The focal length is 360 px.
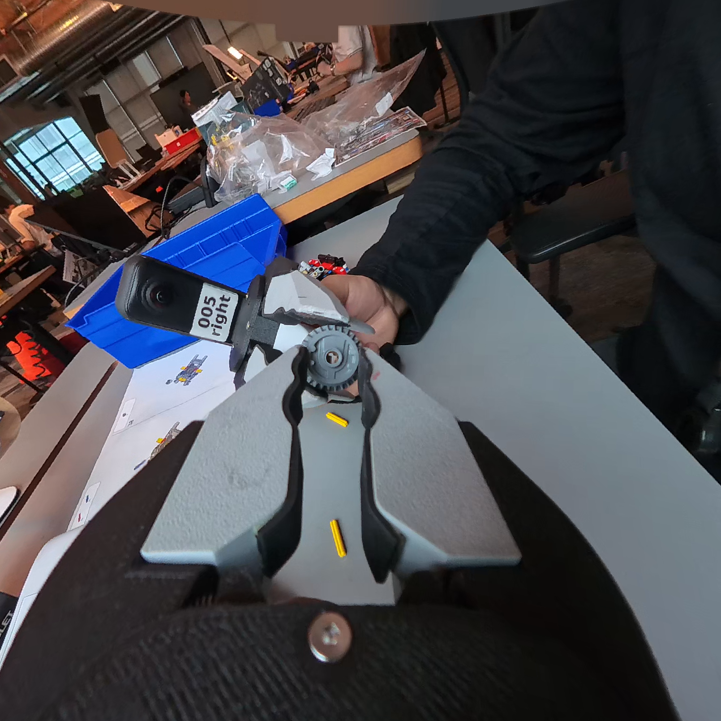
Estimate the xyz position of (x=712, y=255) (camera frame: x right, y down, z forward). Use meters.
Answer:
(0.203, -0.060, 0.233)

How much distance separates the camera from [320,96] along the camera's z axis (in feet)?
7.40

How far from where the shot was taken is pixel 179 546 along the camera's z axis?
0.198 feet

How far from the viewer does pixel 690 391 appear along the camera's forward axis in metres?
0.25

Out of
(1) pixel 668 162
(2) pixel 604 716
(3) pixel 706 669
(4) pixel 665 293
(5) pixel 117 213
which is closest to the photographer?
(2) pixel 604 716

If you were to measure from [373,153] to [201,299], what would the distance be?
1.560 ft

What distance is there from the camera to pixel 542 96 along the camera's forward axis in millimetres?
336

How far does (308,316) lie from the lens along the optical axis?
16.1cm

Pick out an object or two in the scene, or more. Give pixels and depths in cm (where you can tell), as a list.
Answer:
- blue bin [202, 271]
- grey gear [330, 362]: 13.7 cm

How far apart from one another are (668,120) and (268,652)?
31.6 centimetres

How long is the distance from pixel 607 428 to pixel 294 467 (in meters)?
0.21

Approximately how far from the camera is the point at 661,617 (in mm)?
149

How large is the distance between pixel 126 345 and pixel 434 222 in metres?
0.45

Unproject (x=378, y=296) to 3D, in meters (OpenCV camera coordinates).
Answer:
(0.012, -0.050, 0.298)

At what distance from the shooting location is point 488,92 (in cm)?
38.1

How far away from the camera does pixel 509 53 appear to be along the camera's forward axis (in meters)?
0.35

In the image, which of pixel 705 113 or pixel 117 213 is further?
pixel 117 213

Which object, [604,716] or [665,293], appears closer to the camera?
[604,716]
